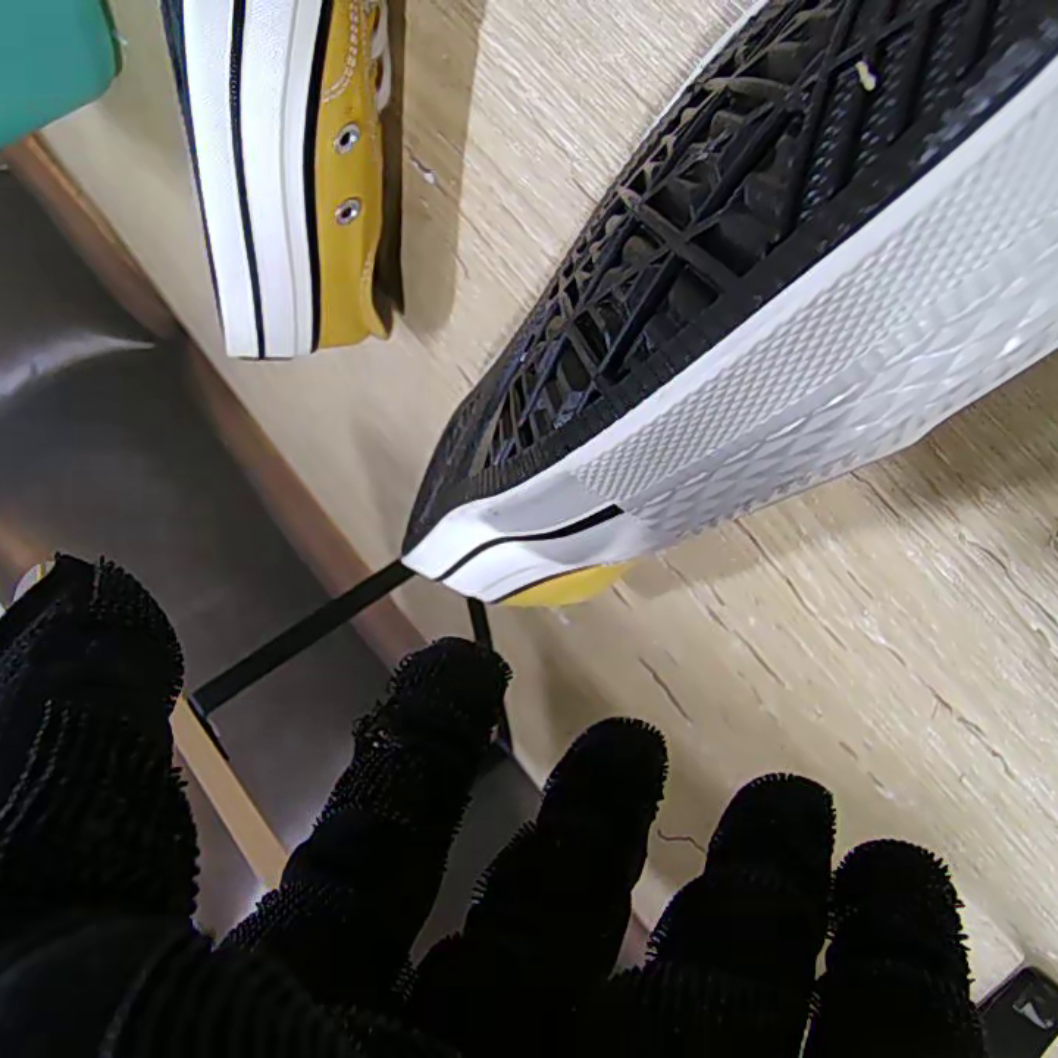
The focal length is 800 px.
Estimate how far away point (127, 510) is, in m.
0.569
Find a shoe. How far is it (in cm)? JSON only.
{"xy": [281, 60], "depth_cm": 20.4}
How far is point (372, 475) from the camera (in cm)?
44.9
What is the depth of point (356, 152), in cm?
23.6
